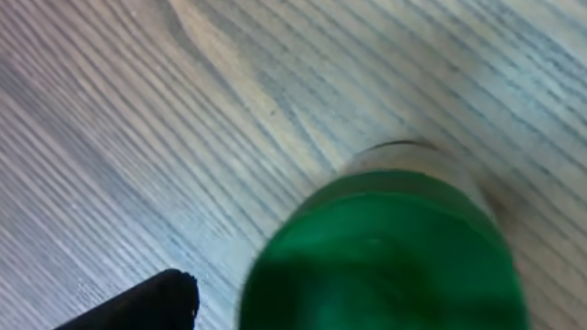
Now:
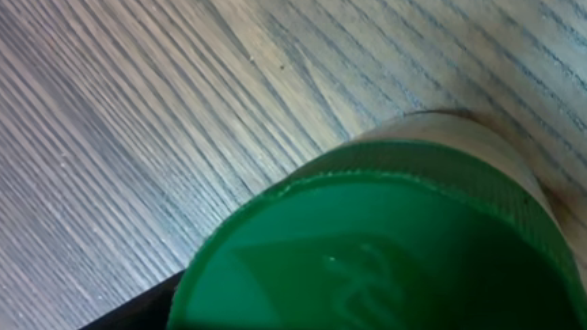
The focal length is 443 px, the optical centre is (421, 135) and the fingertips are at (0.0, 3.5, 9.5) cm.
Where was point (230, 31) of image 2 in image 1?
[226, 85]
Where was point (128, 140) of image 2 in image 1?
[135, 180]
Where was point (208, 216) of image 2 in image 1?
[210, 239]
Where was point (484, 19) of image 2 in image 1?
[435, 69]
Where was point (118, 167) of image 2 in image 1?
[127, 204]
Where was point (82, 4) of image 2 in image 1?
[92, 67]
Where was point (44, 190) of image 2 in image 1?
[55, 231]
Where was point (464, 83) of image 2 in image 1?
[422, 118]
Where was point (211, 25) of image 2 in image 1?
[209, 80]
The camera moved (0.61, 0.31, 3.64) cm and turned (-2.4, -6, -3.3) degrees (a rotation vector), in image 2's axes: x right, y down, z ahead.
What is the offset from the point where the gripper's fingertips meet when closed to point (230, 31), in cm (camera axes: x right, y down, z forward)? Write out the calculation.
Match in image 1: (226, 85)
Lens distortion: small
Corrected for the turn = (226, 85) rotated by (2.4, 6, 3.3) degrees = (282, 59)
Disparity in x = 282 - 230 = 52 px
Pixels from centre = 282 - 421 = -139 px
Depth = (focal length * move right - pixels from centre * move ahead) / disparity = (443 * 0.61 - (-139) * 3.64) / 52 = (270.23 - (-505.96)) / 52 = 776.19 / 52 = 14.9 cm
Right of the camera = (x - centre x) * depth / focal length = (230 - 421) * 14.9 / 443 = -6.4 cm
Down from the camera = (y - centre y) * depth / focal length = (31 - 135) * 14.9 / 443 = -3.5 cm
From the fingertips = (right, down, depth) - fingertips = (-6.4, -3.5, 14.9) - (0.0, 3.5, 9.5) = (-6.4, -7.0, 5.4) cm
Would the fingertips close on that exact spot? no
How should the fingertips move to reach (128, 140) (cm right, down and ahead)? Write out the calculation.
Match in image 1: (135, 180)
Lens distortion: small
Corrected for the turn = (135, 180) rotated by (2.4, 6, 3.3) degrees = (196, 145)
Disparity in x = 196 - 128 = 68 px
Pixels from centre = 196 - 421 = -225 px
Depth = (focal length * move right - pixels from centre * move ahead) / disparity = (443 * 0.61 - (-225) * 3.64) / 68 = (270.23 - (-819)) / 68 = 1089.23 / 68 = 16.0 cm
Right of the camera = (x - centre x) * depth / focal length = (128 - 421) * 16.0 / 443 = -10.6 cm
Down from the camera = (y - centre y) * depth / focal length = (140 - 135) * 16.0 / 443 = 0.2 cm
From the fingertips = (right, down, depth) - fingertips = (-10.6, 0.2, 16.0) - (0.0, 3.5, 9.5) = (-10.6, -3.3, 6.5) cm
Would the fingertips close on that exact spot? no
